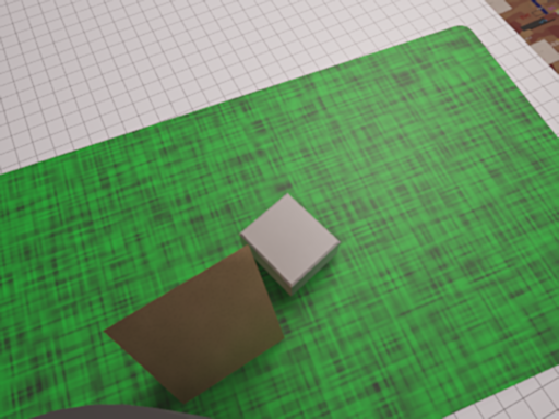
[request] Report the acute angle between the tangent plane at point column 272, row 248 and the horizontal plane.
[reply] around 0 deg
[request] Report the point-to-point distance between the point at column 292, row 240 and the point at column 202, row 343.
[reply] around 8 centimeters
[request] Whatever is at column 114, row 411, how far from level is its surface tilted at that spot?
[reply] around 0 deg
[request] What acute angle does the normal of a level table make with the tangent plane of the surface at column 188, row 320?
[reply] around 16 deg
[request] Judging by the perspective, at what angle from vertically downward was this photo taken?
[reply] around 26 deg
